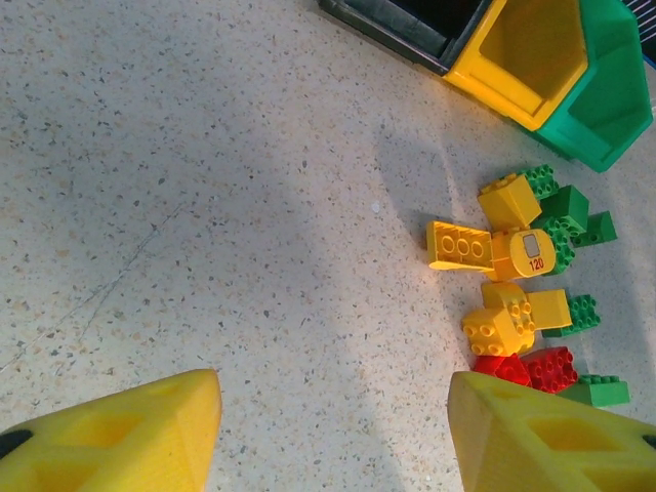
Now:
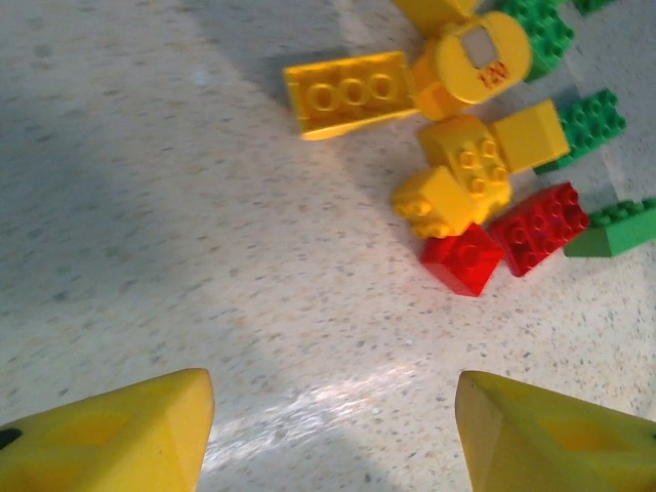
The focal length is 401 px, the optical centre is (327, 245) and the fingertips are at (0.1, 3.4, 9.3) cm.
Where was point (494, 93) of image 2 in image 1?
[536, 275]
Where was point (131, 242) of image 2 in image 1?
[316, 292]
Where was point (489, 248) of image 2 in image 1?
[520, 374]
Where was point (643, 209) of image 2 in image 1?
[609, 381]
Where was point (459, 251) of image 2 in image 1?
[504, 369]
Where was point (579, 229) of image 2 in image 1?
[572, 381]
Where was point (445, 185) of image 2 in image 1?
[506, 319]
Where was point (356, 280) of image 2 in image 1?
[433, 369]
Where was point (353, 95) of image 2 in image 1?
[461, 249]
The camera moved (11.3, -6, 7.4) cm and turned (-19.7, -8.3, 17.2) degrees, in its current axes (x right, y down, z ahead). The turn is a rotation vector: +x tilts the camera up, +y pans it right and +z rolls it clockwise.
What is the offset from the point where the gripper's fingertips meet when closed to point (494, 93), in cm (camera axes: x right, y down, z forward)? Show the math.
Match in image 1: (536, 275)
Lens distortion: small
Without the rotation = (536, 275) rotated by (19.7, 8.3, -17.2) degrees = (610, 47)
Shift in x = 610 − 494 = 116 px
Pixels from centre = 610 − 327 = 283 px
Depth = (focal length × move right − pixels from centre × move ahead) ÷ shift = (401 × 11.3 − 283 × 7.4) ÷ 116 = (4531.3 − 2094.2) ÷ 116 = 2437.1 ÷ 116 = 21.0 cm
Right of the camera = (x − centre x) × depth ÷ focal length = (494 − 327) × 21.0 ÷ 401 = 8.7 cm
Down from the camera = (y − centre y) × depth ÷ focal length = (93 − 245) × 21.0 ÷ 401 = -8.0 cm
From the fingertips = (right, down, depth) − fingertips = (8.7, -8.0, 21.0) − (0.1, 3.4, 9.3) = (8.6, -11.4, 11.7) cm
Is that point where the fingertips would close? no
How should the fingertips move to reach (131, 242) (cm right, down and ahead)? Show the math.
Match in image 1: (316, 292)
Lens distortion: small
Without the rotation = (316, 292) rotated by (19.7, 8.3, -17.2) degrees = (368, 146)
Shift in x = 368 − 131 = 237 px
Pixels from centre = 368 − 327 = 41 px
Depth = (focal length × move right − pixels from centre × move ahead) ÷ shift = (401 × 11.3 − 41 × 7.4) ÷ 237 = (4531.3 − 303.4) ÷ 237 = 4227.9 ÷ 237 = 17.8 cm
Right of the camera = (x − centre x) × depth ÷ focal length = (131 − 327) × 17.8 ÷ 401 = -8.7 cm
Down from the camera = (y − centre y) × depth ÷ focal length = (242 − 245) × 17.8 ÷ 401 = -0.1 cm
From the fingertips = (right, down, depth) − fingertips = (-8.7, -0.1, 17.8) − (0.1, 3.4, 9.3) = (-8.8, -3.5, 8.5) cm
Is that point where the fingertips would close? no
